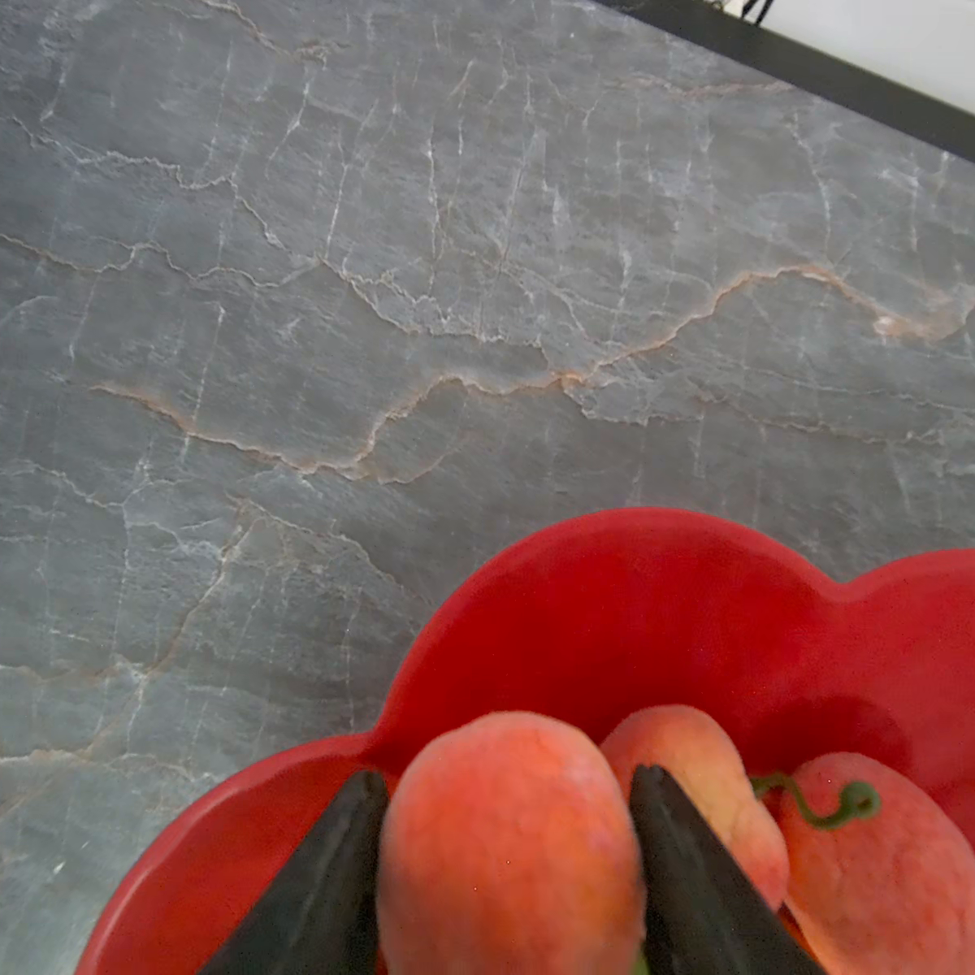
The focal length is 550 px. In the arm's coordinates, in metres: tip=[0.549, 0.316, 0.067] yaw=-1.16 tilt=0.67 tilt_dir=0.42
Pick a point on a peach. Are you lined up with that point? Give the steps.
Peach: at (509, 875)
Where the gripper would land if lowered straight down: (498, 797)
Gap right in the picture ≈ 0.002 m
Gap up in the picture ≈ -0.001 m
Picture right, in the arm's axes = (cos(yaw), sin(yaw)) = (cos(-1.16), sin(-1.16)) = (0.399, -0.917)
Picture up, in the arm's axes = (-sin(yaw), cos(yaw)) = (0.917, 0.399)
Move = gap right × picture right + gap up × picture up = 0.002 × (0.399, -0.917) + (-0.001) × (0.917, 0.399) = (0.000, -0.002) m
New position = tip + move = (0.549, 0.316) + (0.000, -0.002) = (0.549, 0.314) m
Length of the move = √(0.000² + (-0.002)²) = 0.002 m
Lined up (within 0.02 m)? 0.002 < 0.02, so yes
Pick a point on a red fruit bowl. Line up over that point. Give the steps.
Red fruit bowl: at (974, 668)
Where the gripper would land if lowered straight down: (498, 797)
Gap right in the picture ≈ 0.094 m
Gap up in the picture ≈ 0.019 m
Picture right, in the arm's axes = (cos(yaw), sin(yaw)) = (cos(-1.16), sin(-1.16)) = (0.399, -0.917)
Picture up, in the arm's axes = (-sin(yaw), cos(yaw)) = (0.917, 0.399)
Move = gap right × picture right + gap up × picture up = 0.094 × (0.399, -0.917) + 0.019 × (0.917, 0.399) = (0.055, -0.079) m
New position = tip + move = (0.549, 0.316) + (0.055, -0.079) = (0.604, 0.237) m
Length of the move = √(0.055² + (-0.079)²) = 0.096 m
Lined up already (within 0.02 m)? 0.096 ≥ 0.02, so no
